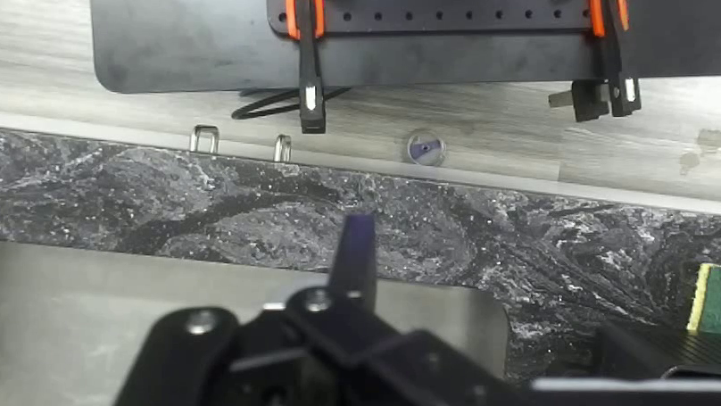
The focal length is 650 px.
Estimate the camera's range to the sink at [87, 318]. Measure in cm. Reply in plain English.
From the lens, the sink at [87, 318] is about 68.3 centimeters away.
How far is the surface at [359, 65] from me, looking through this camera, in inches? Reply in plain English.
From where the picture was taken, the surface at [359, 65] is about 21.6 inches away.
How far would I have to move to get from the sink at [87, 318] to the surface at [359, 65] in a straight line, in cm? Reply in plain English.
The sink at [87, 318] and the surface at [359, 65] are 37.1 centimeters apart.
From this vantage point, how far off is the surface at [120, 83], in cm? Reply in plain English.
From where the picture was taken, the surface at [120, 83] is about 55.5 centimeters away.
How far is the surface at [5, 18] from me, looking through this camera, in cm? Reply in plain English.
Relative to the camera, the surface at [5, 18] sits at a depth of 107.1 centimeters.
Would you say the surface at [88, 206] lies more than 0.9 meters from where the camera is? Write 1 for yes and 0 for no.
0
